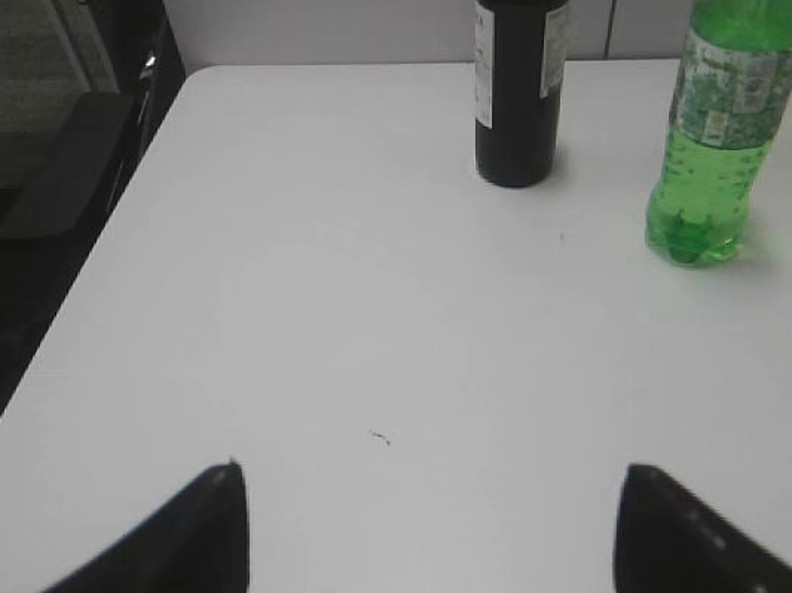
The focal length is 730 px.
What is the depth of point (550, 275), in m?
0.464
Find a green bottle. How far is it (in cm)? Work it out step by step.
Pixel: (746, 40)
Edges: (672, 109), (775, 132)
Apparent span = sqrt((775 - 672)^2 + (132 - 109)^2) = 106 px
Physical span: about 5.3 cm
Depth = focal length * physical span / apparent span = 730 * 5.3 / 106 = 36.5 cm
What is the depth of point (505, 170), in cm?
51.5
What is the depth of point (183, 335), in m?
0.433
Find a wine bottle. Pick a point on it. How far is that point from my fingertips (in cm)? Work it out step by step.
Where the fingertips would meet: at (429, 522), depth: about 12.0 cm
Wine bottle: at (522, 33), depth: about 44.2 cm
Forward = object depth - fingertip depth = 44.2 - 12.0 = 32.2 cm
Right of the fingertips: about 6.2 cm
Down from the fingertips: about -20.8 cm
Total distance = sqrt(forward^2 + right^2 + down^2) = sqrt(32.2^2 + 6.2^2 + (-20.8)^2) = 38.8 cm
